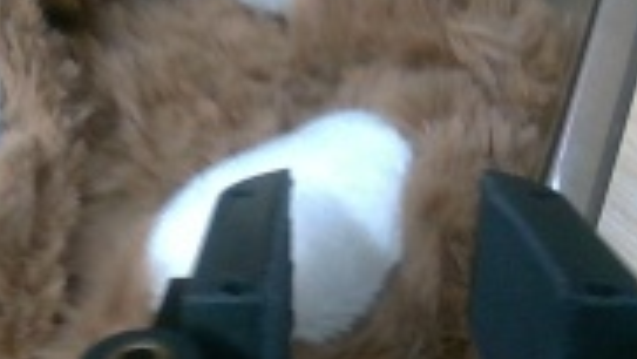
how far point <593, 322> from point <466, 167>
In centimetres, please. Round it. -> roughly 5 centimetres
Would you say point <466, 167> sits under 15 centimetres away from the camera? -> yes
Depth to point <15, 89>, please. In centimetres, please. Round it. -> roughly 13 centimetres
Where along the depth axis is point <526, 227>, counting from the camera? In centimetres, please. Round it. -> roughly 8 centimetres
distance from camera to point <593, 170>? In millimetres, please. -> roughly 119 millimetres
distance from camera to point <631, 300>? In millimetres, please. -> roughly 72 millimetres
